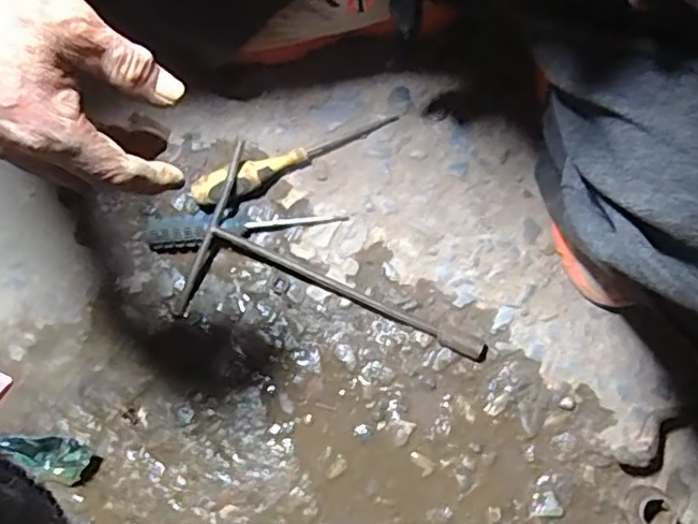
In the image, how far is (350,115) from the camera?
672 millimetres

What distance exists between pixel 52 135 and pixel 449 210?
16.31 inches

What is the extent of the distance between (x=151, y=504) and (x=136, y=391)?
4.02 inches

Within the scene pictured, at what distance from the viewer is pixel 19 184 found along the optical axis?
26.69 inches

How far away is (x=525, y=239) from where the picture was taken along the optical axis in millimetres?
632

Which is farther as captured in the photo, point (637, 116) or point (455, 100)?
point (455, 100)

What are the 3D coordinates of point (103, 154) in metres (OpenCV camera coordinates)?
(-0.122, -0.054, 0.326)

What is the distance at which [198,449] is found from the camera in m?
0.596

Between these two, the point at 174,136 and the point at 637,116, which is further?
the point at 174,136

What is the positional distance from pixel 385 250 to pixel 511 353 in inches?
6.16

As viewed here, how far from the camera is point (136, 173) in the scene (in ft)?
1.125

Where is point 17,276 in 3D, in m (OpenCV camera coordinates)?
(-0.326, 0.014, 0.651)

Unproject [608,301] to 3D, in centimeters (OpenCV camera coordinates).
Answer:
(23.7, 3.6, 58.3)

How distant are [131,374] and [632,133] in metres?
0.496

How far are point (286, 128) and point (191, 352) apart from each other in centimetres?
24.6

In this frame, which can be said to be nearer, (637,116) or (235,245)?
(637,116)

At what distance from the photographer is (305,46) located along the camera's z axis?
67.3 cm

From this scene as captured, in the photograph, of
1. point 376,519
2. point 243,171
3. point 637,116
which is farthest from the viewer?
point 243,171

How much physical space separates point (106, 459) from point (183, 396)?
8.7cm

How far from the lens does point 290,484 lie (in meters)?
0.583

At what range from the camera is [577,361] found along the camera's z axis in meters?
0.596

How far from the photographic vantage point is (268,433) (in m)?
0.599

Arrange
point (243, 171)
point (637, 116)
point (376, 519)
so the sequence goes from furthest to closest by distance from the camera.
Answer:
point (243, 171) > point (376, 519) > point (637, 116)
